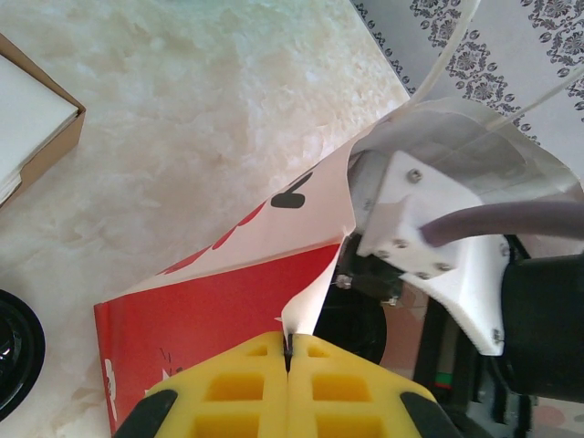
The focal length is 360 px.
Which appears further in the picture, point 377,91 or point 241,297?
point 377,91

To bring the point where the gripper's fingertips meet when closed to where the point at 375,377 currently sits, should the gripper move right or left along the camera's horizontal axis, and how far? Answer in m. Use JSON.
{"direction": "right", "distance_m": 0.017}

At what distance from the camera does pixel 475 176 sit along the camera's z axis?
158 mm

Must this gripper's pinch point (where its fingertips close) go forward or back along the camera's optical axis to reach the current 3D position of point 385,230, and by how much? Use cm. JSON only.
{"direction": "forward", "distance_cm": 2.2}

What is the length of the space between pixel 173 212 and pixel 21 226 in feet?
0.379

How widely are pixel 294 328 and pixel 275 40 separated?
1.471 ft

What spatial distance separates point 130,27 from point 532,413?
0.424 meters

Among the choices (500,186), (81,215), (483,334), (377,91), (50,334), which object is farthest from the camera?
(377,91)

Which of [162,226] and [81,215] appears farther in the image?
[162,226]

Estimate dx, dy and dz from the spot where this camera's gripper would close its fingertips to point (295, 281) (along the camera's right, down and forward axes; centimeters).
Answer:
(0.2, -1.9, 0.1)

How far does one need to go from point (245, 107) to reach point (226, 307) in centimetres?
32.9

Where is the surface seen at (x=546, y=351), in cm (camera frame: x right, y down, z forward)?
(9.4, 4.7, 12.9)

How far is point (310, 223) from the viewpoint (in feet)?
0.337

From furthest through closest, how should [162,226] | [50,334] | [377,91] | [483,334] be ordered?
[377,91] > [162,226] > [50,334] > [483,334]

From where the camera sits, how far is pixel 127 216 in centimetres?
30.7

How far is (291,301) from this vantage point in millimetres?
92

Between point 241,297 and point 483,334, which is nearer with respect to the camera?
point 241,297

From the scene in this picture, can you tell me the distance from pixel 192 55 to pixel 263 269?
1.149ft

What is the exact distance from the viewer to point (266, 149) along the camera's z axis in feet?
1.341

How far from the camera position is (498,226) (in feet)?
0.301

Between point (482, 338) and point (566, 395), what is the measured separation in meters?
0.036

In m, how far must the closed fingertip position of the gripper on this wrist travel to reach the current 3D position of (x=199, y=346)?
0.049

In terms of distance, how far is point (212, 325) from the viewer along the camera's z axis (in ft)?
0.402

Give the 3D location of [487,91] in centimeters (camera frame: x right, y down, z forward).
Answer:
(34.4, -22.2, 60.6)

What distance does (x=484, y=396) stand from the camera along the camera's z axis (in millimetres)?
135

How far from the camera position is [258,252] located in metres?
0.110

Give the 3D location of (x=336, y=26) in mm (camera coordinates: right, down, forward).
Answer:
(76, -293, 535)
